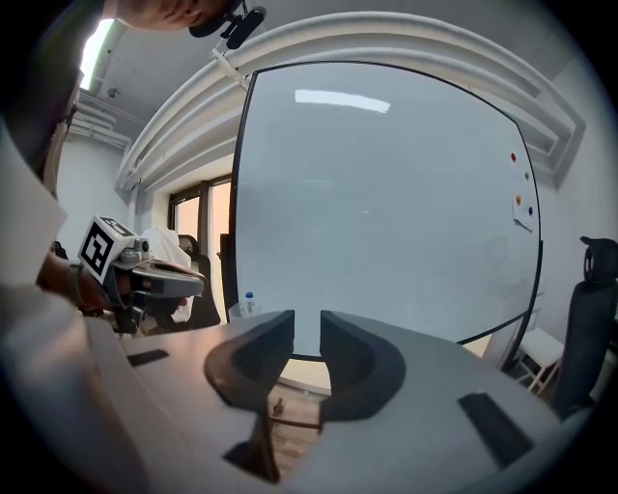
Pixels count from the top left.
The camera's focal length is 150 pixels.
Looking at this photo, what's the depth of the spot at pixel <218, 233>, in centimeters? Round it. Around 145 centimeters.
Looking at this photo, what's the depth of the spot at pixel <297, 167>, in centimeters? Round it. Around 31 centimeters.
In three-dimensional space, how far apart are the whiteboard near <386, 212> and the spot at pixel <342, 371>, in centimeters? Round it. Around 29 centimeters.
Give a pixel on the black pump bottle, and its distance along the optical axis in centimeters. Not in this picture.
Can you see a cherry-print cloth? No.
